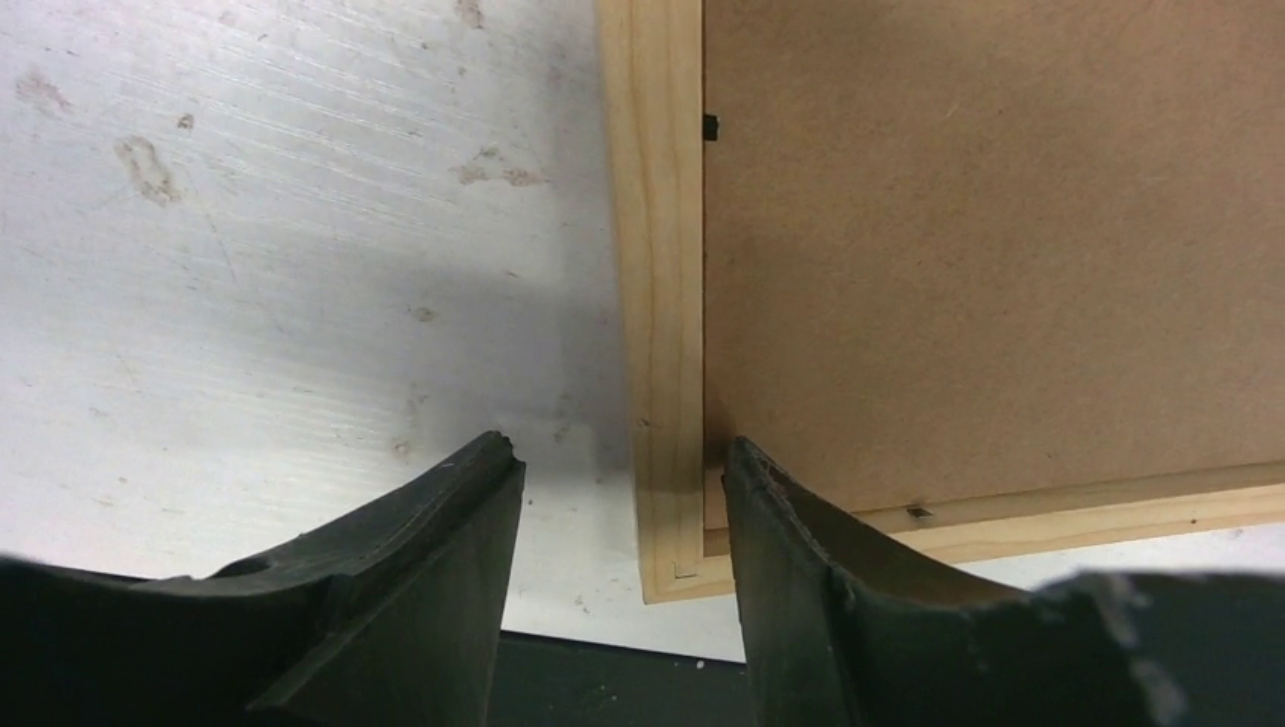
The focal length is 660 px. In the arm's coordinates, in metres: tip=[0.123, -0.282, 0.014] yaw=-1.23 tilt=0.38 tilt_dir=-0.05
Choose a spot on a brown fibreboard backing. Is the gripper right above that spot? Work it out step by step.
Brown fibreboard backing: at (997, 165)
Spot straight below the gripper: (613, 429)
Error right in the picture ≈ 0.076 m
Error up in the picture ≈ 0.061 m
Picture right, in the arm's axes = (cos(yaw), sin(yaw)) = (cos(-1.23), sin(-1.23)) = (0.334, -0.942)
Picture up, in the arm's axes = (-sin(yaw), cos(yaw)) = (0.942, 0.334)
Move = error right × picture right + error up × picture up = 0.076 × (0.334, -0.942) + 0.061 × (0.942, 0.334) = (0.083, -0.051) m
Goal = tip + move = (0.123, -0.282) + (0.083, -0.051) = (0.206, -0.333) m
Distance to move = √(0.083² + (-0.051)²) = 0.097 m
Lined up (within 0.02 m)? 0.097 ≥ 0.02, so no
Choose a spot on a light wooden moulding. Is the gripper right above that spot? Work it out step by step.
Light wooden moulding: at (993, 521)
Spot straight below the gripper: (613, 429)
Error right in the picture ≈ 0.098 m
Error up in the picture ≈ -0.029 m
Picture right, in the arm's axes = (cos(yaw), sin(yaw)) = (cos(-1.23), sin(-1.23)) = (0.334, -0.942)
Picture up, in the arm's axes = (-sin(yaw), cos(yaw)) = (0.942, 0.334)
Move = error right × picture right + error up × picture up = 0.098 × (0.334, -0.942) + (-0.029) × (0.942, 0.334) = (0.005, -0.102) m
Goal = tip + move = (0.123, -0.282) + (0.005, -0.102) = (0.128, -0.384) m
Distance to move = √(0.005² + (-0.102)²) = 0.102 m
Lined up (within 0.02 m)? 0.102 ≥ 0.02, so no
